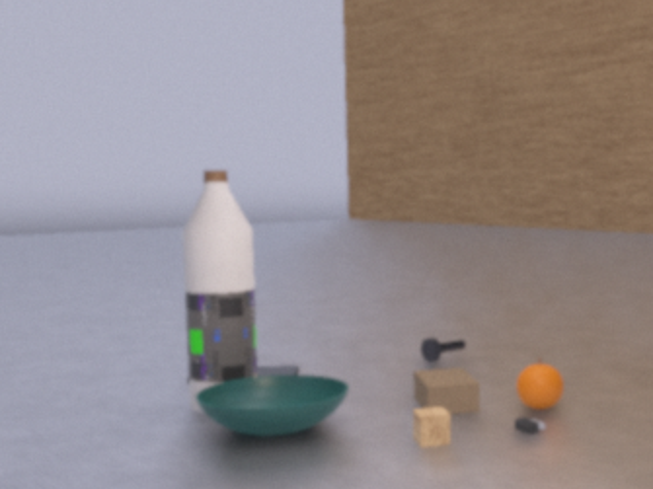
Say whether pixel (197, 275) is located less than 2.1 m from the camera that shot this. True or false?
True.
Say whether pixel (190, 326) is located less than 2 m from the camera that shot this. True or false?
True.
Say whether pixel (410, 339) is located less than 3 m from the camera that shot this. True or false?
True.
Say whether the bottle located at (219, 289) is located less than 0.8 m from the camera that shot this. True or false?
False.
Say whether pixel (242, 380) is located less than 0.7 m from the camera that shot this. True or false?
False.
